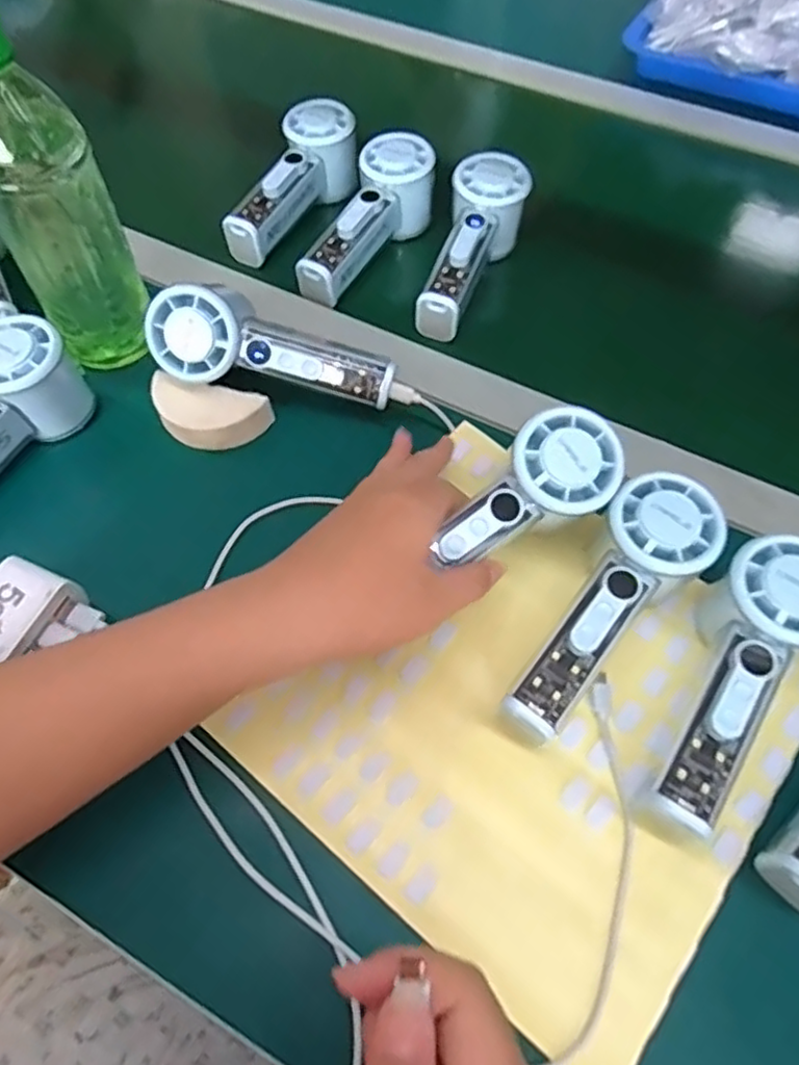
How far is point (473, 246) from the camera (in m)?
0.488
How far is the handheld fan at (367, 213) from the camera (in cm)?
53.2
